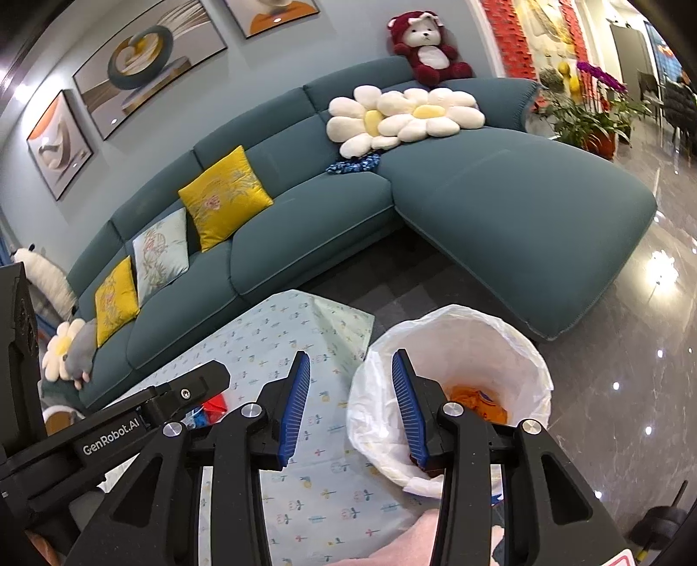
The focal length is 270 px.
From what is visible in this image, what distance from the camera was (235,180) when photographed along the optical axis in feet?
3.722

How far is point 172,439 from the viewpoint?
6.1 centimetres

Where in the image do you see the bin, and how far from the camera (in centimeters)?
(522, 344), 29.6 centimeters

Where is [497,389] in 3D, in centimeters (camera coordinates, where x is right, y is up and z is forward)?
(25.6, -16.9, 40.0)

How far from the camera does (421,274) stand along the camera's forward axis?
110.8 centimetres

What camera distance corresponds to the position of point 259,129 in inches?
48.24

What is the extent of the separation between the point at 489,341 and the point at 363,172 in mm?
919

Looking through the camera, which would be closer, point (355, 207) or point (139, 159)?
point (355, 207)

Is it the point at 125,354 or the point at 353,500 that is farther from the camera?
the point at 125,354

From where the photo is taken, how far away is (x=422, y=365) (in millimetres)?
427

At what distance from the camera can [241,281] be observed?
37.17 inches

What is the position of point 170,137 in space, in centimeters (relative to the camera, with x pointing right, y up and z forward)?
(-106.5, 91.7, 113.7)

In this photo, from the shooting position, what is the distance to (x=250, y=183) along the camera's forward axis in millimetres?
1155

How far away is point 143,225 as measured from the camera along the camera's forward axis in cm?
123.4

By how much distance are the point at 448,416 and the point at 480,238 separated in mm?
594

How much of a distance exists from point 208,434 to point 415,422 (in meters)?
0.070

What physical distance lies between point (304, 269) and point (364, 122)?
87.7 centimetres

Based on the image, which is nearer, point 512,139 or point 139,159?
point 512,139
